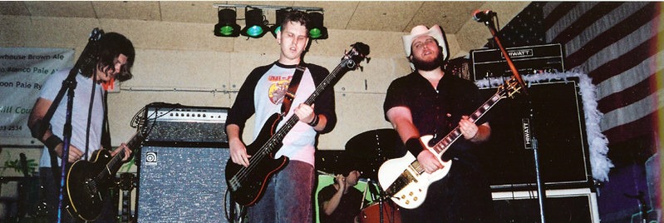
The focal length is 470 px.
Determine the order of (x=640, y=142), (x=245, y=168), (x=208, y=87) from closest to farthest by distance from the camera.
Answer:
(x=245, y=168), (x=640, y=142), (x=208, y=87)

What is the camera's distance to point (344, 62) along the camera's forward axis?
10.5 feet

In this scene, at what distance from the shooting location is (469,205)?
2.61 metres

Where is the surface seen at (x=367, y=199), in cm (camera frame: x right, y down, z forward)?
(35, 86, 463)

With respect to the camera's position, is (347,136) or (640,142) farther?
(347,136)

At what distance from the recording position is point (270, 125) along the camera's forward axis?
9.53 ft

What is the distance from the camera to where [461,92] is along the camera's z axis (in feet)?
9.98

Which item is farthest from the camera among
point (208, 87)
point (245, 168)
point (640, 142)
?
point (208, 87)

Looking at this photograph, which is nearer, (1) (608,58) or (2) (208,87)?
(1) (608,58)

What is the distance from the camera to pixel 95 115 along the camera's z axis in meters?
3.80

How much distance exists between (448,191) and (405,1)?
3.51m

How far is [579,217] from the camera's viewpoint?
365 cm

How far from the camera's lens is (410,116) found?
301cm

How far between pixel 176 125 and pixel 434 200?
7.32 feet

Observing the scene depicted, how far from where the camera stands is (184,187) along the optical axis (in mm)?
3639

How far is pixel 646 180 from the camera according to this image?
3955mm

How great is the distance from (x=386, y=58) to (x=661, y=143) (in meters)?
3.61

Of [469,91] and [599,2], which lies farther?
[599,2]

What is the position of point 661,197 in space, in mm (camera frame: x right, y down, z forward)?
(2605, 679, 3738)

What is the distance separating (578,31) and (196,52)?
4.47 metres

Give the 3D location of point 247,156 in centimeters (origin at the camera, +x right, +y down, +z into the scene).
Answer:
(-52, 28, 288)

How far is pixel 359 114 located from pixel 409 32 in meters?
1.35

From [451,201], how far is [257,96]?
4.62 feet
